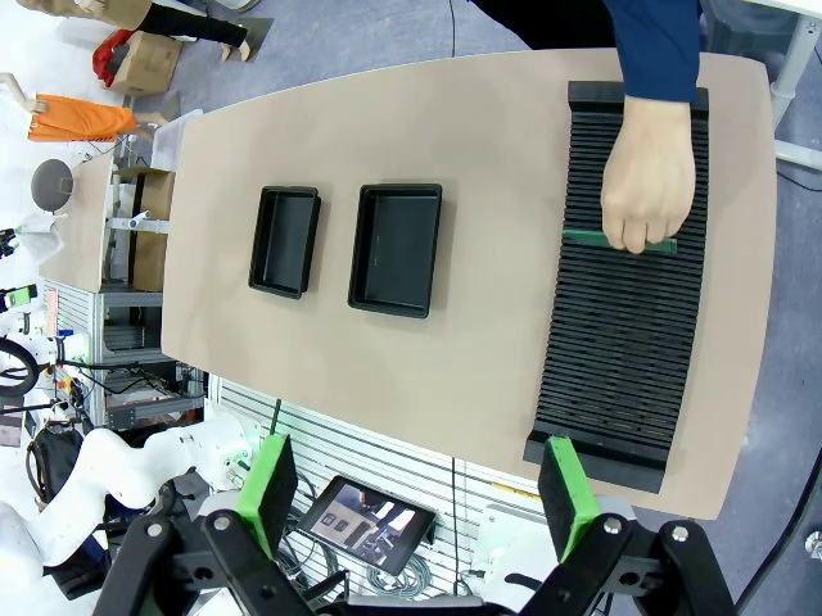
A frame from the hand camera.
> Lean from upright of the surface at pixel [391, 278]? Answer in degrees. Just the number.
90
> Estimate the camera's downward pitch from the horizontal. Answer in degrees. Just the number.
60
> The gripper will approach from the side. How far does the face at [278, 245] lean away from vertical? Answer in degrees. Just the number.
88
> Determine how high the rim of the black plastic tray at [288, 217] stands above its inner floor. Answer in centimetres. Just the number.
3
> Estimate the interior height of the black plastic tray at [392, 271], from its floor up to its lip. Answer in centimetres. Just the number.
3
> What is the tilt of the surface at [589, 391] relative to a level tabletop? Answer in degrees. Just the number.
1
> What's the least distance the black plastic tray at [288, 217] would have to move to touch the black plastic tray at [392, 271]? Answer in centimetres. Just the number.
9
